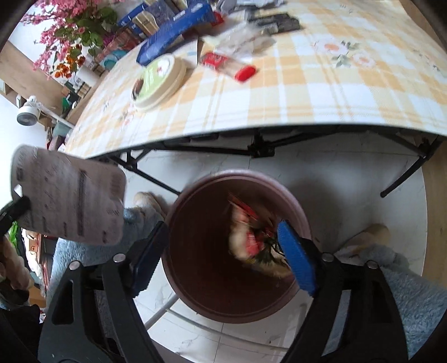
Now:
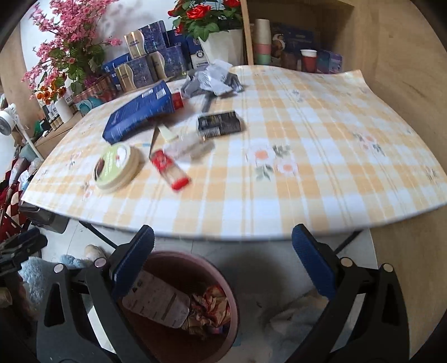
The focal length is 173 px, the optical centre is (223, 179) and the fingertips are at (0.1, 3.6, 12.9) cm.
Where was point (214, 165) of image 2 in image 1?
[282, 55]
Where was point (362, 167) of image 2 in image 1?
[430, 79]
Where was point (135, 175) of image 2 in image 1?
[184, 82]
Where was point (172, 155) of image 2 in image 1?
[227, 52]
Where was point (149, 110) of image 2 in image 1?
[188, 22]
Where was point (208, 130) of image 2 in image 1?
[264, 26]
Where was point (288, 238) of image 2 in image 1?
[390, 125]
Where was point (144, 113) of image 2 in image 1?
[182, 25]
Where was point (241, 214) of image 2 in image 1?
[332, 98]
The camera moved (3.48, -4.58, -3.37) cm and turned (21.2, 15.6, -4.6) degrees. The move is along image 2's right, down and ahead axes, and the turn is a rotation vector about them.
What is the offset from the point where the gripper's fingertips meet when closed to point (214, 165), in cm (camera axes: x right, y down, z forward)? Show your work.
Same point in image 1: (282, 55)
Lens distortion: too large to triangulate
Depth ≈ 21.4 cm
Right of the camera = (x - centre x) × depth / focal length = (214 - 223) × 21.4 / 173 = -1.1 cm
Down from the camera = (y - centre y) × depth / focal length = (165 - 179) × 21.4 / 173 = -1.7 cm
Offset = (right, down, depth) - fingertips = (-1.1, -1.7, 21.4) - (0.1, 3.6, 12.9) = (-1.2, -5.3, 8.5) cm
Between the fingers? no
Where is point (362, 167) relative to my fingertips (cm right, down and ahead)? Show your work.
Same point in image 1: (430, 79)
Lens distortion: too large to triangulate
Depth ≈ 17.9 cm
Right of the camera ≈ 18.9 cm
Down from the camera ≈ -1.5 cm
Offset = (right, down, depth) - fingertips = (18.9, -1.5, 17.9) - (0.1, 3.6, 12.9) = (18.8, -5.1, 5.0) cm
Between the fingers? no
